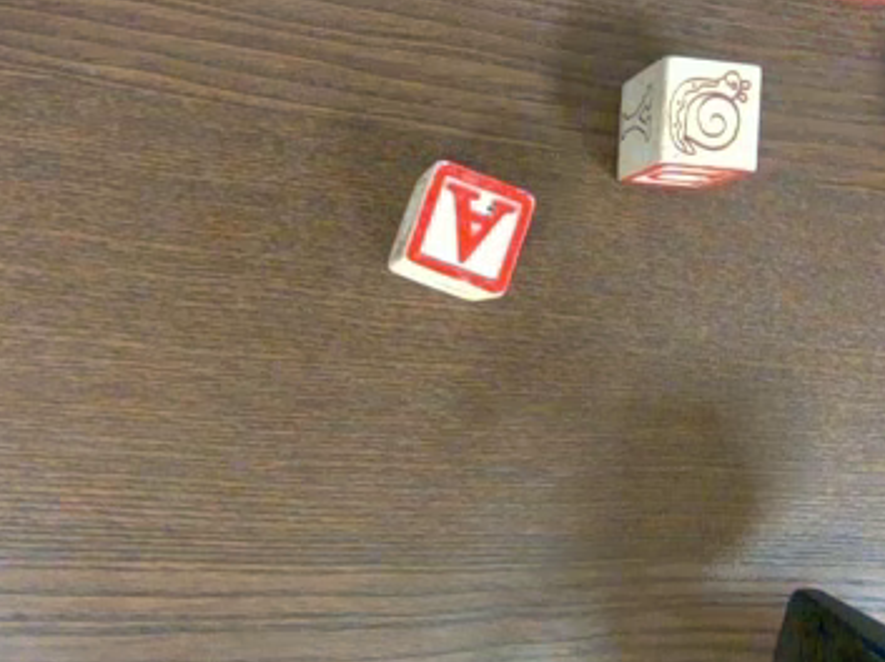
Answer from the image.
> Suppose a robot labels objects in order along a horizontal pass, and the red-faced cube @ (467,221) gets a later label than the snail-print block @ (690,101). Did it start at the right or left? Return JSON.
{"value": "right"}
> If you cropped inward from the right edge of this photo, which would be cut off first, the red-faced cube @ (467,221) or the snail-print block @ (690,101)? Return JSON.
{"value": "the snail-print block"}
